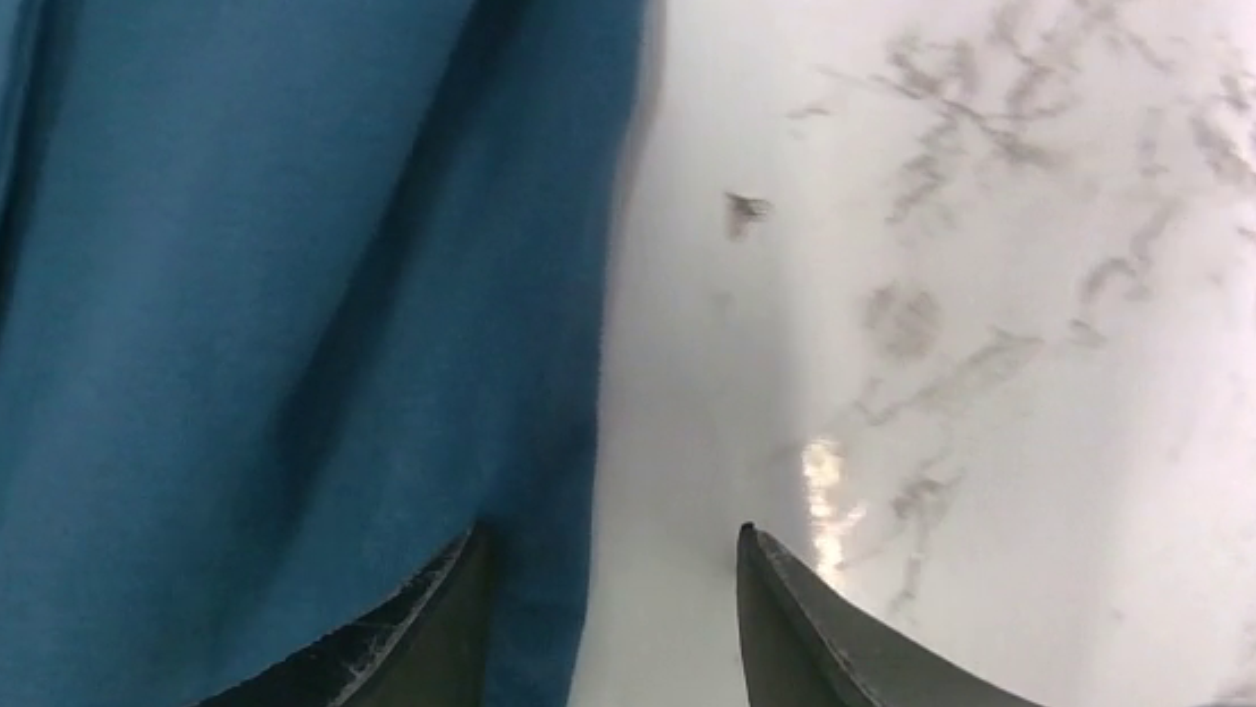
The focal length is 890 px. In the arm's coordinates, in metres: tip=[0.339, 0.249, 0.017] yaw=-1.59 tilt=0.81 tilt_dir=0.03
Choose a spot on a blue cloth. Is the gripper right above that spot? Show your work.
Blue cloth: pixel (259, 148)
Spot straight below the gripper: (616, 546)
Offset right in the image ~ -0.055 m
Offset up in the image ~ 0.065 m
Image right, in the arm's axes = (cos(yaw), sin(yaw)) = (cos(-1.59), sin(-1.59)) = (-0.019, -1.000)
Image up, in the arm's axes = (-sin(yaw), cos(yaw)) = (1.000, -0.019)
Move = offset right * image right + offset up * image up = -0.055 * (-0.019, -1.000) + 0.065 * (1.000, -0.019) = (0.066, 0.054) m
New position = tip + move = (0.339, 0.249) + (0.066, 0.054) = (0.405, 0.303) m
Distance to move = sqrt(0.066**2 + 0.054**2) = 0.085 m
Lined up (within 0.02 m)? 0.085 >= 0.02, so no
